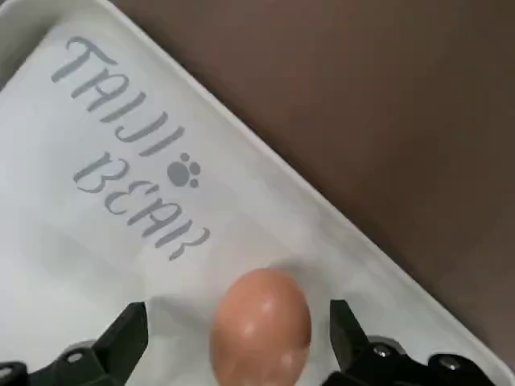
1. how do i move the hand so it points straight at the tray @ 121,240, left/right and up/down
I need it in centimetres.
left: 5.7 cm; up: 3.3 cm
2. Where does the egg @ 261,322 sit laterally compared with the fingertips? I need it in centimetres.
right: 1.0 cm
